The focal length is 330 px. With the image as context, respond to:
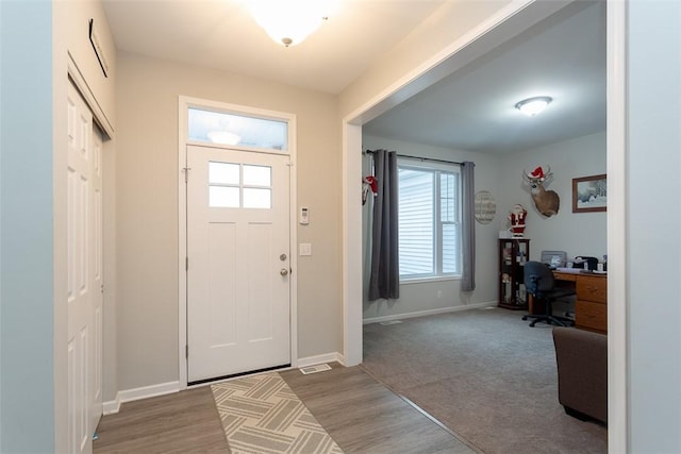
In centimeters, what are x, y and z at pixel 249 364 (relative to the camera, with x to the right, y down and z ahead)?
(-83, 125, 298)

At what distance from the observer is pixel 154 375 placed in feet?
8.54

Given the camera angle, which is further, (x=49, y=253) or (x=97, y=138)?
(x=97, y=138)

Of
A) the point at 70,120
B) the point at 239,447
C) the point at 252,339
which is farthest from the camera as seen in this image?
the point at 252,339

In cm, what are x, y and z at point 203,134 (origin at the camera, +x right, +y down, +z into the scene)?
(-119, -81, 285)

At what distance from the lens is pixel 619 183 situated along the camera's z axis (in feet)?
3.77

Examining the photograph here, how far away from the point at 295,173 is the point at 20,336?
2341 mm

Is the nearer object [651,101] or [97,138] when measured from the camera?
[651,101]

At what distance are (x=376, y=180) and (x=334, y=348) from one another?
2253 millimetres

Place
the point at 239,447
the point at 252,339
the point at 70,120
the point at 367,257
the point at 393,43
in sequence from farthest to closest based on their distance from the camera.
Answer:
the point at 367,257, the point at 252,339, the point at 393,43, the point at 239,447, the point at 70,120

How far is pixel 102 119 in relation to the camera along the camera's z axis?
209cm

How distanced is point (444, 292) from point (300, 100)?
3802mm

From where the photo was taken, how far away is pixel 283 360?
123 inches

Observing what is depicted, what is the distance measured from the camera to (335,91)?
329 cm

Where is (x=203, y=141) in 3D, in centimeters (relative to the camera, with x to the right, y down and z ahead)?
(-117, -73, 281)

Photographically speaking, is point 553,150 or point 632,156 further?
point 553,150

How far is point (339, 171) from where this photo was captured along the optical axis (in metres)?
3.31

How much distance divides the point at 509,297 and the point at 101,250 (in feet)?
18.8

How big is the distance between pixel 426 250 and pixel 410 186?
108cm

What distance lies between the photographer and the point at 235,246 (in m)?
2.93

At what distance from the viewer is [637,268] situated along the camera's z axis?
43.5 inches

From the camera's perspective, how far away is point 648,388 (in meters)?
1.07

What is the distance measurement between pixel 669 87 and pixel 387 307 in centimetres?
417
